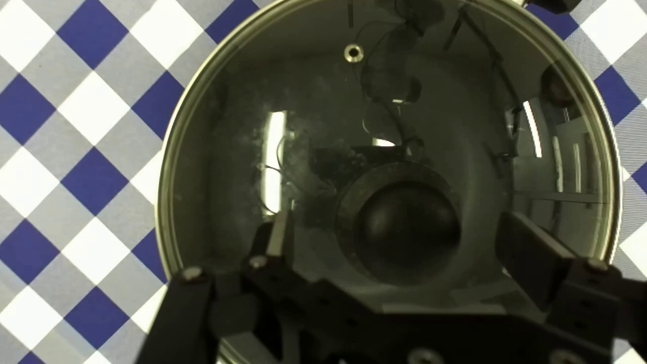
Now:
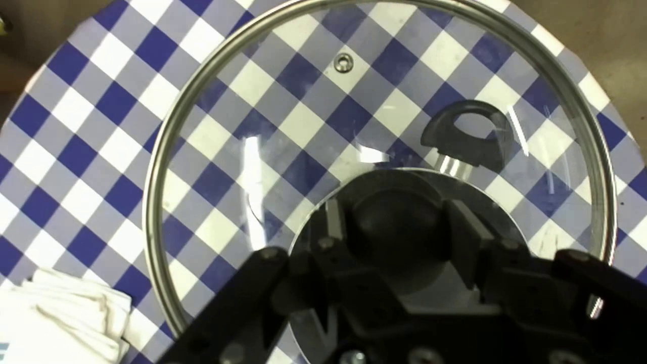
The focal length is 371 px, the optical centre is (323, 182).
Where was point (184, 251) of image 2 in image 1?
[37, 136]
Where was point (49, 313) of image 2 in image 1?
out of view
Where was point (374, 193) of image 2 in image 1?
moved
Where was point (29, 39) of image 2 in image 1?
out of view
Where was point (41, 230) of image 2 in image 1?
out of view
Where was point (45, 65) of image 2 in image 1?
out of view
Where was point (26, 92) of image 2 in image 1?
out of view
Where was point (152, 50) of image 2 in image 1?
out of view
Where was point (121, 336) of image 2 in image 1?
out of view
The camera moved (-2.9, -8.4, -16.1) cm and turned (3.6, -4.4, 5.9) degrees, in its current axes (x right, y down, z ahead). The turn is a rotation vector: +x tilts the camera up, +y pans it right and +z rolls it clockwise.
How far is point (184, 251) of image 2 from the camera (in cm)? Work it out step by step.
Match in image 1: (37, 136)
Lens distortion: small
Without the rotation = (37, 136) rotated by (-3.6, 4.4, -5.9) degrees = (79, 188)
Disparity in x = 79 - 184 = -105 px
Pixels from centre = 79 - 323 = -244 px
Depth = (focal length × move right - pixels from centre × move ahead) / disparity = (371 × (-2.9) - (-244) × (-16.1)) / (-105) = (-1075.9 - 3928.4) / (-105) = -5004.3 / (-105) = 47.7 cm
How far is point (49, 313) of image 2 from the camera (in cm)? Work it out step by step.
Match in image 1: out of view, so can't triangulate
Estimated depth ≈ 47.7 cm
